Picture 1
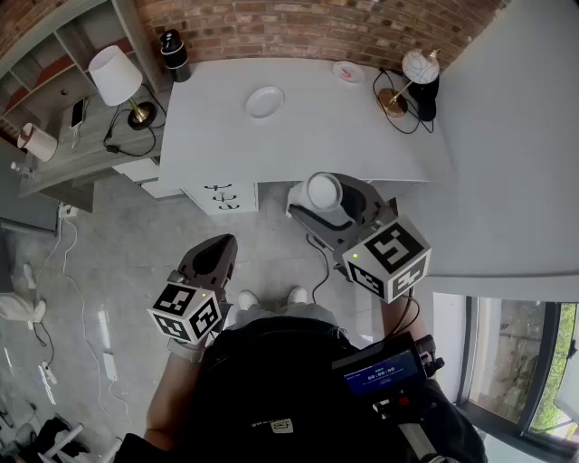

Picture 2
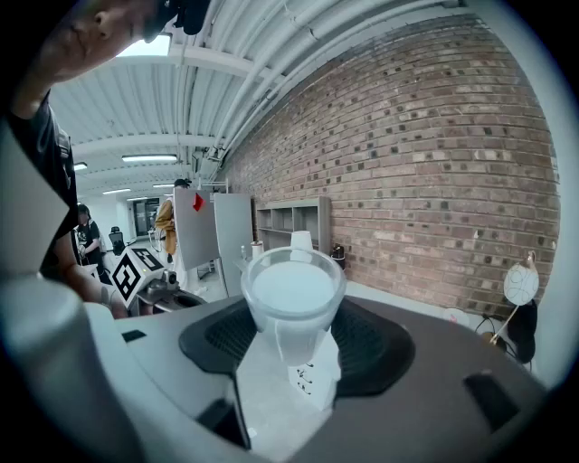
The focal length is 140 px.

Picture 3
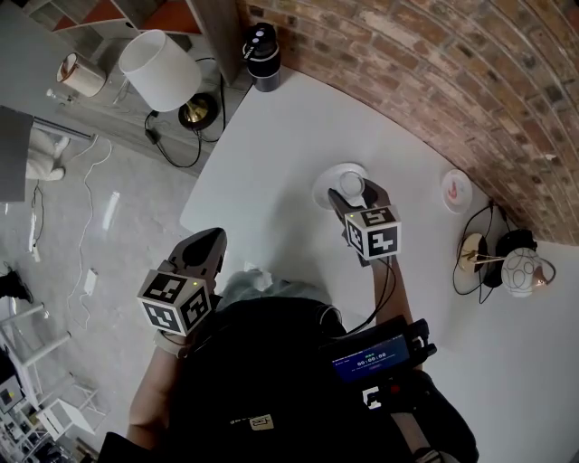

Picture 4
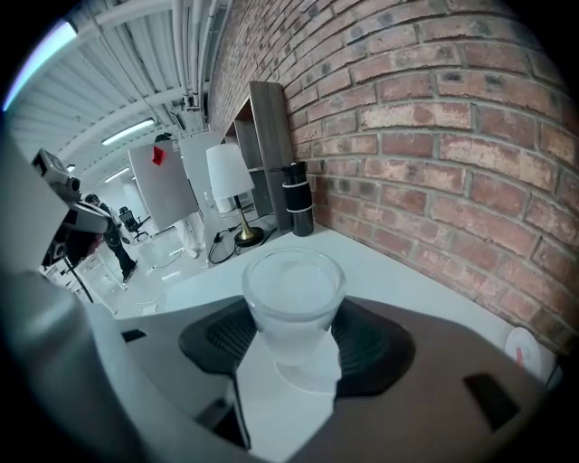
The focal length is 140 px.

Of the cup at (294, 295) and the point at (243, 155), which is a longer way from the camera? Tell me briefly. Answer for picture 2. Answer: Looks like the point at (243, 155).
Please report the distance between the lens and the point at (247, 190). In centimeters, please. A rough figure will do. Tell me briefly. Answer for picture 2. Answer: 208 cm or so.
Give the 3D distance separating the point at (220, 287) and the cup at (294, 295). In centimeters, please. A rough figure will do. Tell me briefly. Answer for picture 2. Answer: Looks like 244 cm.
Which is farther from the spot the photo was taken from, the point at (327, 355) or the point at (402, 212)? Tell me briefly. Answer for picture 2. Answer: the point at (402, 212)
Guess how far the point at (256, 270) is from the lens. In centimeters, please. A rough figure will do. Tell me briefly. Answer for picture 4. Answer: It's roughly 8 cm from the lens.
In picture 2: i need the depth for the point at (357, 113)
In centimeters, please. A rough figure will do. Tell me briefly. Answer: Approximately 67 cm.
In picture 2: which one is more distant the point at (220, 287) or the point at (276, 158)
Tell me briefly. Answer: It's the point at (220, 287).
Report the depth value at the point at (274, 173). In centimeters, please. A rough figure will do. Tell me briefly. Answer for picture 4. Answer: That's 50 cm.
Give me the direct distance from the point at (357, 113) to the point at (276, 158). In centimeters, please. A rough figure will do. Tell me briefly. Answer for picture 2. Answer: Roughly 93 cm.
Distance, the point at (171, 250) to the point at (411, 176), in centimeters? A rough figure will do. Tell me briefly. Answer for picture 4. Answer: roughly 372 cm
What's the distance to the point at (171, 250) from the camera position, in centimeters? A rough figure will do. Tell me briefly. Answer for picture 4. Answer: Maybe 244 cm.
